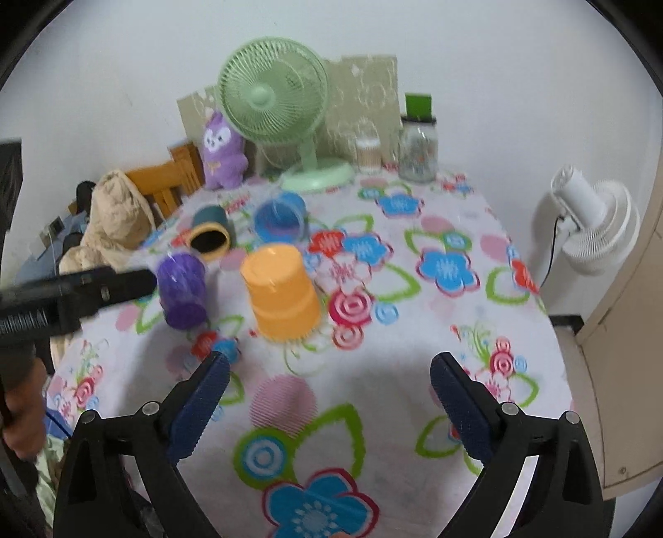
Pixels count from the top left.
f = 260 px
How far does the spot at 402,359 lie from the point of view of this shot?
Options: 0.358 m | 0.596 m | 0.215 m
0.215 m
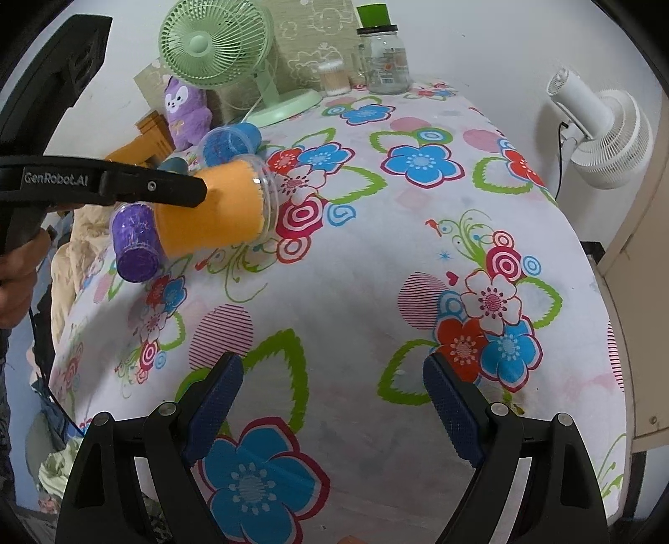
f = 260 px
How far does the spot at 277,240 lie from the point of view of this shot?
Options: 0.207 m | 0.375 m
0.207 m
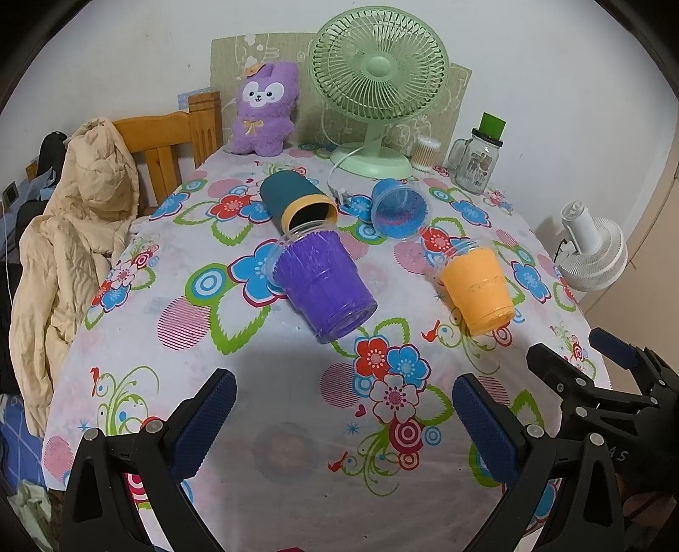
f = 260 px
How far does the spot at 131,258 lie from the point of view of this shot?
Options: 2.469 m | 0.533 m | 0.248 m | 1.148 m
0.248 m
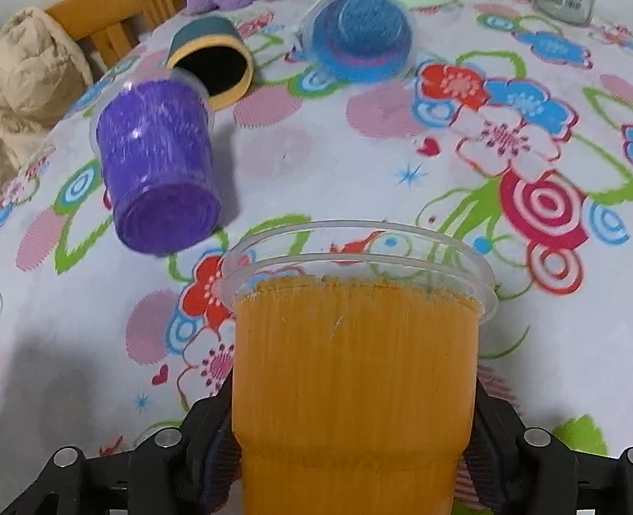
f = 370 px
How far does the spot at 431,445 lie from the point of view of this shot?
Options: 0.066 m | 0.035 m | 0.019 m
0.066 m
